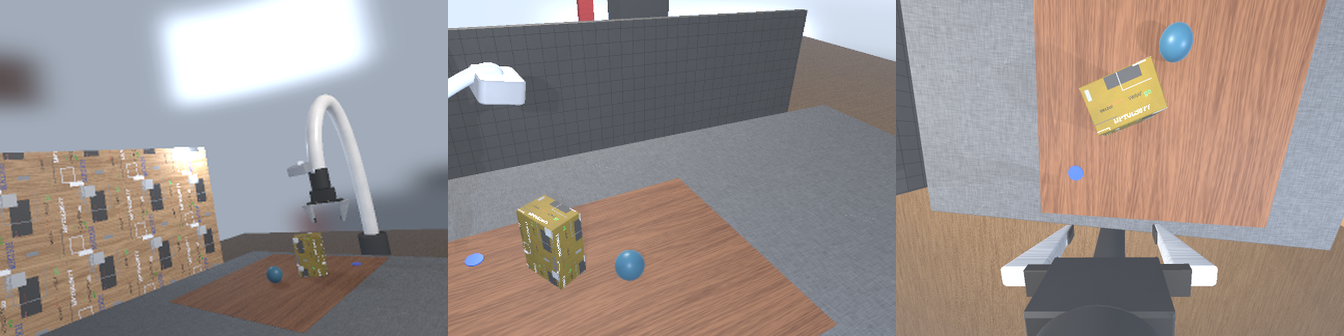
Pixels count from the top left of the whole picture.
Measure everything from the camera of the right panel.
> how much do we translate the arm in the plane at right angles to the fingers to target the ball
Answer in centimeters.
right 7 cm, then up 20 cm
> Relative to the TCP, is the coin off to the right? Return a boolean.
false
> From the tips of the fingers, how far forward along the approach axis is the coin in centimeters?
10 cm
> vertical gripper-frame offset to the coin in centimeters?
up 3 cm
> How far ahead of the fingertips, along the gripper's axis, is the ball in centimeters?
6 cm
